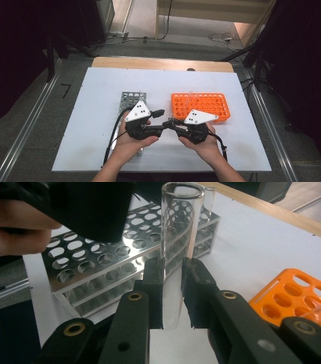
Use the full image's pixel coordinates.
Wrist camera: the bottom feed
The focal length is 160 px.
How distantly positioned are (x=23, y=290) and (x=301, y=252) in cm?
145.7

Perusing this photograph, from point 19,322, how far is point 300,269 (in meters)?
0.469

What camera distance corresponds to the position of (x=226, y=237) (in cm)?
33.2

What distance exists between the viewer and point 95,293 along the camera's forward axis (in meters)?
0.202

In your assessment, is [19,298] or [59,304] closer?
[59,304]

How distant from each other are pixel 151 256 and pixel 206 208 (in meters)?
0.109

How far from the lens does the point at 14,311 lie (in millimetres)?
283

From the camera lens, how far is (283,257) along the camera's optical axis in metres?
0.288

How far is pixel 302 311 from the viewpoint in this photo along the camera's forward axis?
17.1 centimetres

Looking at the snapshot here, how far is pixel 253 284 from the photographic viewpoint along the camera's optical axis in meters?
0.253

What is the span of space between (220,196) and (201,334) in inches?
15.50

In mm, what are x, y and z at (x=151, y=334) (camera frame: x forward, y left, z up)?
(207, 11, -77)

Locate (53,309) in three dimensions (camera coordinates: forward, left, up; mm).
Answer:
(234, 152, -52)

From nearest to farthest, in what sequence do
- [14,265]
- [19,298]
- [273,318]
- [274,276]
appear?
[273,318] < [274,276] < [19,298] < [14,265]

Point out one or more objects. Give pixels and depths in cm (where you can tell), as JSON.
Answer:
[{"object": "clear glass test tube", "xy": [179, 227]}, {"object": "metal rack", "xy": [109, 267], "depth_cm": 18.9}]

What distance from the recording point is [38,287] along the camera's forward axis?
0.861ft

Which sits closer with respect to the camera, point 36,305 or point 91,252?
point 91,252

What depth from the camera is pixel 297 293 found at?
0.186m
